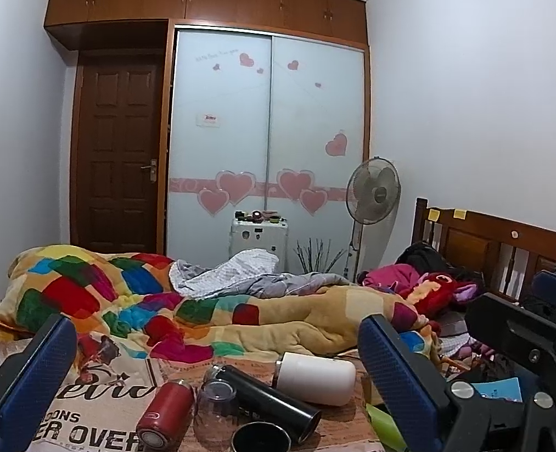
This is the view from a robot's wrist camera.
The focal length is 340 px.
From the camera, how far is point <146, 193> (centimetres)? around 276.6 centimetres
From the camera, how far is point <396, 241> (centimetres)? around 218.0 centimetres
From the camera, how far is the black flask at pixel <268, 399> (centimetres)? around 46.8 centimetres
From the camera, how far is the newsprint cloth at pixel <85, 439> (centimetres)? around 37.1 centimetres
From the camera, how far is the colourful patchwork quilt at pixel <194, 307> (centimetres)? around 102.7 centimetres
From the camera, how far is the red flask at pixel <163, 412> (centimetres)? around 40.6 centimetres
